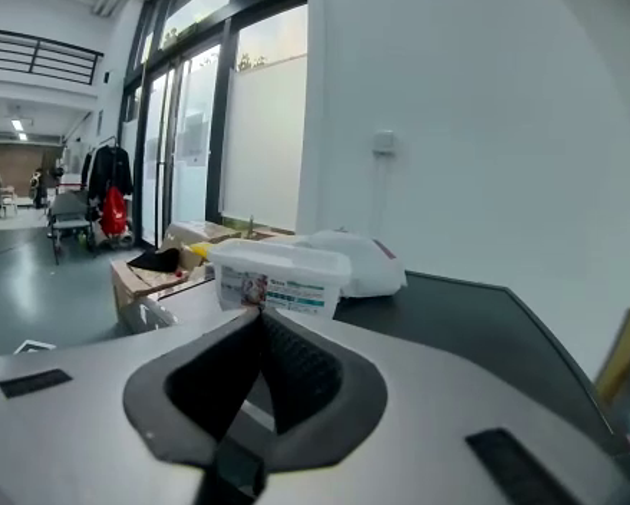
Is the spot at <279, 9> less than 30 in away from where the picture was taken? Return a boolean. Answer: false
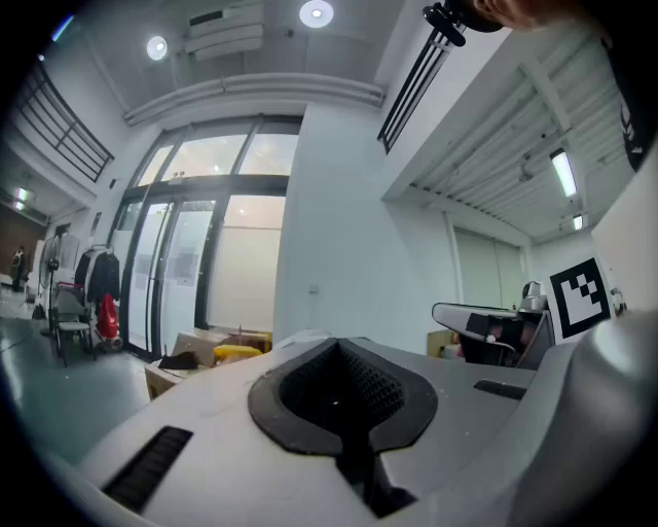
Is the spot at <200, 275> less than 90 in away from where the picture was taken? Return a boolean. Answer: true
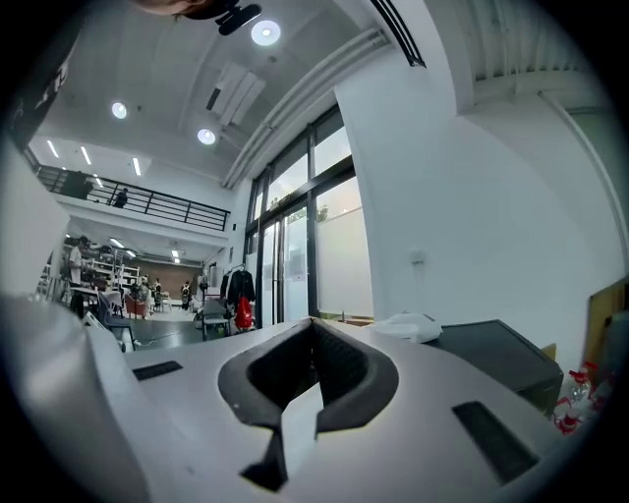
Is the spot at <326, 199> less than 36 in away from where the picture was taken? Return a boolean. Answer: false
